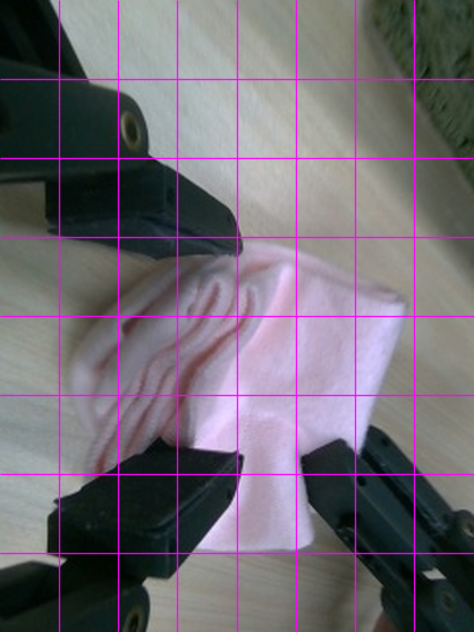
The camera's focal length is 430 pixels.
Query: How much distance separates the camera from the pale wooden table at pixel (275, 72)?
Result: 11.4 centimeters
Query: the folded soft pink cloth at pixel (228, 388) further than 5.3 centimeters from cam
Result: yes
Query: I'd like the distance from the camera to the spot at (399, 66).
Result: 13.0 centimeters
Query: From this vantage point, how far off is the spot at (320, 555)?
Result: 20.3 centimeters
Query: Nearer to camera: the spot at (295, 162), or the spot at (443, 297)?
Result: the spot at (295, 162)
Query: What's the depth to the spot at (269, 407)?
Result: 11.3 centimeters
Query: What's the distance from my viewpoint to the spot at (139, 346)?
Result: 9.3 centimeters
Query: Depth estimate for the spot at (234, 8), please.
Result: 10.4 centimeters
